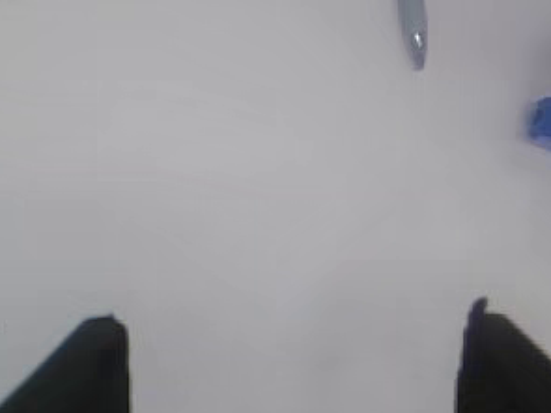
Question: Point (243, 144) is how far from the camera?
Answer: 40.7 cm

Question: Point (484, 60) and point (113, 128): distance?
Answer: 17.4 cm

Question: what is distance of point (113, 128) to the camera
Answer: 39.8 cm

